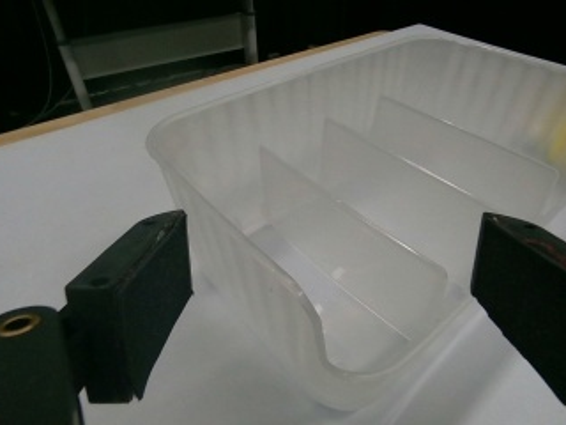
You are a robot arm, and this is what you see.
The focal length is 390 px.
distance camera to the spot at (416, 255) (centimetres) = 16.0
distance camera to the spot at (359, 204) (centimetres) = 25.2
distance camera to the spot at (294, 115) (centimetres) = 23.5
